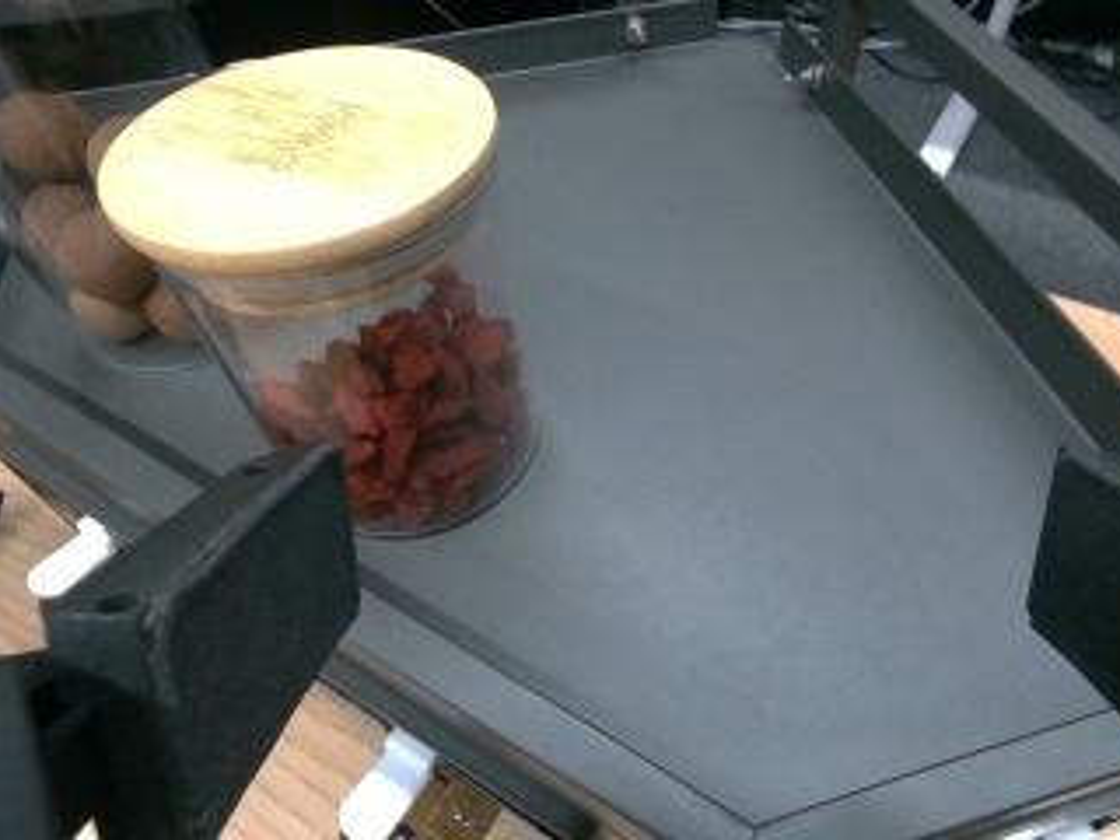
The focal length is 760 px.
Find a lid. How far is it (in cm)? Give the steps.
Location: (309, 155)
Edge pixels: (103, 205), (496, 121)
Size in the image = √((496 − 103)² + (205 − 121)²) = 402 px
Real size ≈ 6.4 cm
Distance from the camera = focal length × real size ÷ size in the image = 760 × 6.4 ÷ 402 = 12.1 cm
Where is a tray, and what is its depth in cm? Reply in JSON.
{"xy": [712, 649], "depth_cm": 16.1}
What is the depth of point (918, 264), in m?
0.236
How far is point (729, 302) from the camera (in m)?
0.227
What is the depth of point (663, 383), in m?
0.207
